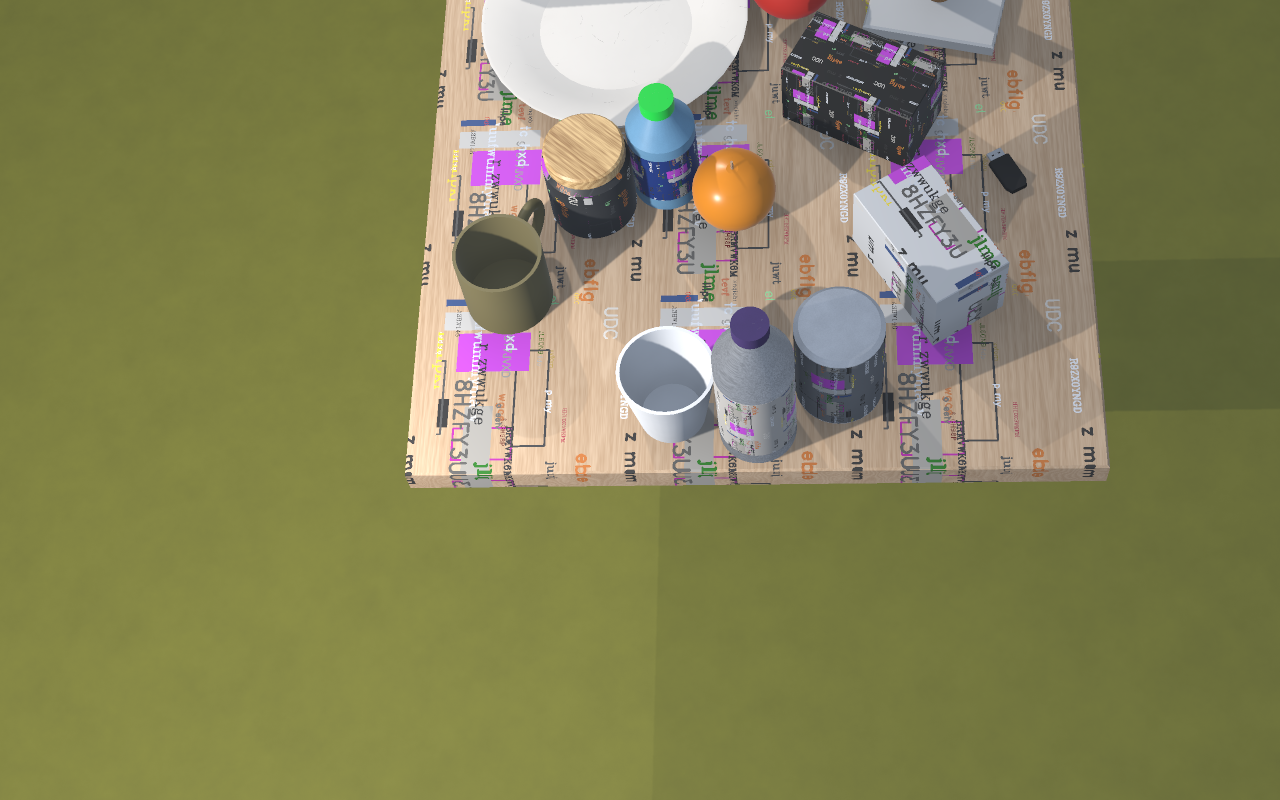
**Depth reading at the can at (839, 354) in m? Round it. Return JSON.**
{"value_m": 1.5}

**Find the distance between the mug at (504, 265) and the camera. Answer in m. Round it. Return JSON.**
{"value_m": 1.7}

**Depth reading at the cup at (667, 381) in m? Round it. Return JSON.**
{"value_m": 1.7}

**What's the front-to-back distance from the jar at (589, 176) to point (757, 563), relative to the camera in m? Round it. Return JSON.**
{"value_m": 0.7}

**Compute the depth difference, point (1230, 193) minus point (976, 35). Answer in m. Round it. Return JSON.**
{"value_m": 0.8}

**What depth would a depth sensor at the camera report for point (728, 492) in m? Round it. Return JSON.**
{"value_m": 2.4}

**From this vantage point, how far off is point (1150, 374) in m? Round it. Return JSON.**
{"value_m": 2.4}

